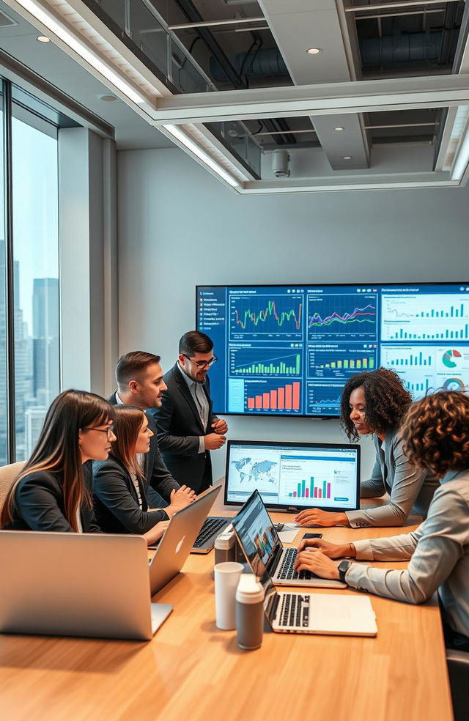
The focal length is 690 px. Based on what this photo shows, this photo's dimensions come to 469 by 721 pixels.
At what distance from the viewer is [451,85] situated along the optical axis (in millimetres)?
2414

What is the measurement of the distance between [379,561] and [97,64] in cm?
185

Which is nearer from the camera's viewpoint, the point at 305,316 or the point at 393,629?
the point at 393,629

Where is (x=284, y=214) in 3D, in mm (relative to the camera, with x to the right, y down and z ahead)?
(375, -1092, 5164)

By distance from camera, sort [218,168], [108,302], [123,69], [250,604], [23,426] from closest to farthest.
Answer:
[250,604] < [123,69] < [218,168] < [23,426] < [108,302]

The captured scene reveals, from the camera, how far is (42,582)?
64.5 inches

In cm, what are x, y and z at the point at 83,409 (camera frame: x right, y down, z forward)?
(-45, 15, 207)

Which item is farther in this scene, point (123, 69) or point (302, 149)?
point (302, 149)

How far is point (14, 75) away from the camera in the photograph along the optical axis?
4.00m

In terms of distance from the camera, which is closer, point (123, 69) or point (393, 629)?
point (393, 629)

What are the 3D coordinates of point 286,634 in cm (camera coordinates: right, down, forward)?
(13, 68, 172)

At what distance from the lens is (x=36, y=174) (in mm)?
4824

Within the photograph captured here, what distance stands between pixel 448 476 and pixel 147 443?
108 centimetres

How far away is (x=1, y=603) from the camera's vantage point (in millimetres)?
1687

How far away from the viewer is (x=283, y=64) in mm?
3898

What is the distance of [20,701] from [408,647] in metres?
0.88

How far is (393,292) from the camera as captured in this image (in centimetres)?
488

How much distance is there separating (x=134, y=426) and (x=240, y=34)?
2577 millimetres

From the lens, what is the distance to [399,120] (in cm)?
471

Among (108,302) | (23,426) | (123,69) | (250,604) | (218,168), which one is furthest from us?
(108,302)

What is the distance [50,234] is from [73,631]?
3817 millimetres

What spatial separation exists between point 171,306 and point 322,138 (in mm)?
1806

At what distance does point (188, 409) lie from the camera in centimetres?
376
